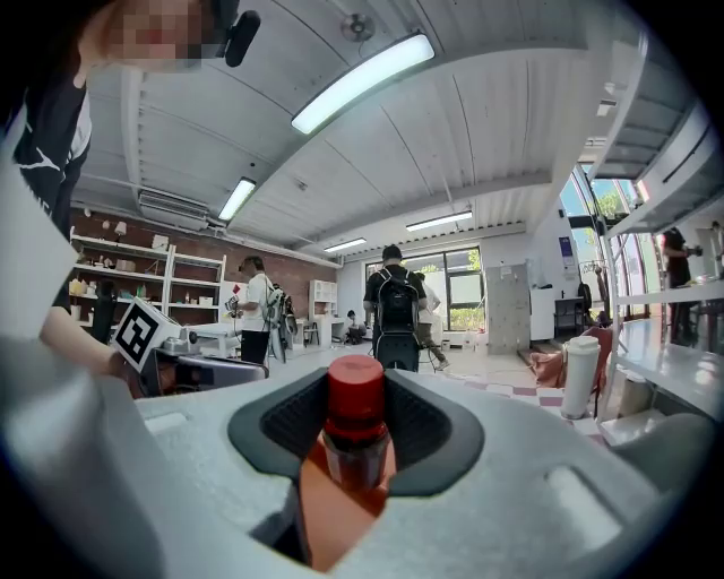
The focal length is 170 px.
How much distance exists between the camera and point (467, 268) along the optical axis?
156.71 inches

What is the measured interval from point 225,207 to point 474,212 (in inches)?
173.67

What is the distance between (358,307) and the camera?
501.0 centimetres

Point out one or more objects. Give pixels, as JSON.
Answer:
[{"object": "bottle", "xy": [354, 430]}]

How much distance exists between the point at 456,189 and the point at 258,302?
3.243 meters

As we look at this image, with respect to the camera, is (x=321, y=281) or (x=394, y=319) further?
(x=321, y=281)

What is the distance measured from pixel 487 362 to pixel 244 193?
466.6 cm

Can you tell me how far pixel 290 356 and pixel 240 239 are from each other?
278.0cm

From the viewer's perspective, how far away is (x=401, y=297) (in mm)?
1222

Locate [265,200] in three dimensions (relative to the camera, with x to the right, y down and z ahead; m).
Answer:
(-1.661, -1.505, 2.591)

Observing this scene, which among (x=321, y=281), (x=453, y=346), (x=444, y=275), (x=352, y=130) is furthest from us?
(x=321, y=281)

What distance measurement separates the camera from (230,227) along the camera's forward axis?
3.018 metres

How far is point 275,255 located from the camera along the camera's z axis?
425.3 cm

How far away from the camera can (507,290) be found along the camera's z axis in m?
2.910

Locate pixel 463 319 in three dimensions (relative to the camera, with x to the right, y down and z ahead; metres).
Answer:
(2.613, 0.837, 3.917)

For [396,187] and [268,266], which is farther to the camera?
[268,266]

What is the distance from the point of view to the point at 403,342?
1197 mm

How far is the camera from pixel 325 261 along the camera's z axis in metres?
5.056
